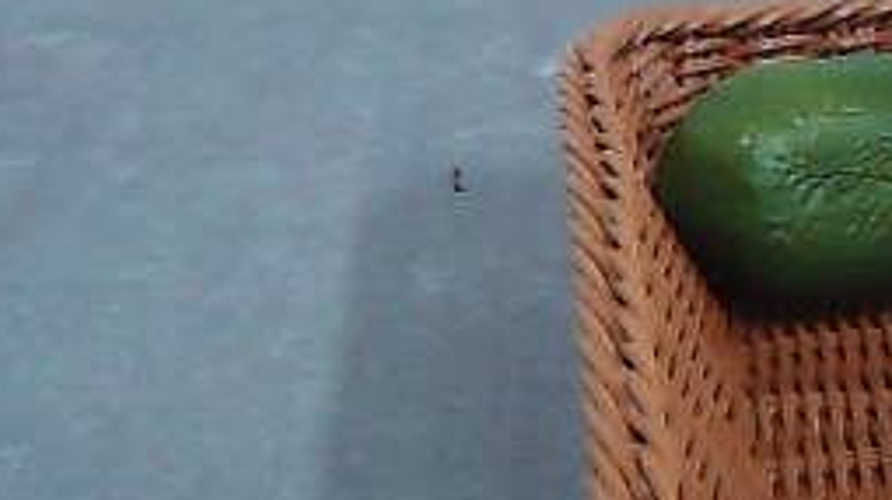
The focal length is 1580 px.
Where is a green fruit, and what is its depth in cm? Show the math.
Location: (837, 176)
Opposite edges: (820, 61), (842, 298)
Size in the image = √((842 − 820)² + (298 − 61)²) = 238 px
Real size ≈ 5.5 cm
Distance from the camera = focal length × real size ÷ size in the image = 1580 × 5.5 ÷ 238 = 36.5 cm
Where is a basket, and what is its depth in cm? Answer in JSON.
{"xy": [760, 449], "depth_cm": 33.6}
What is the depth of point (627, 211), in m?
0.319
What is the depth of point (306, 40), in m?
0.587
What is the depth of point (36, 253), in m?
0.453
